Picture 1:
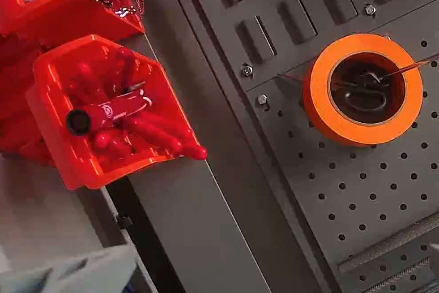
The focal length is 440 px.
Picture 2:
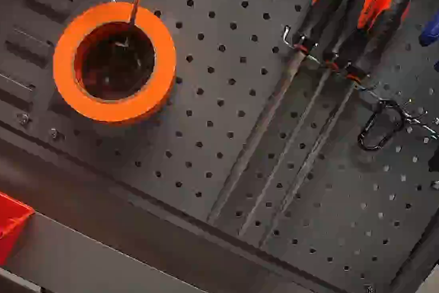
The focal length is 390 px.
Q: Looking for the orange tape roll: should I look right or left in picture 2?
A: left
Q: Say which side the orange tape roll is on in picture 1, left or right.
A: right
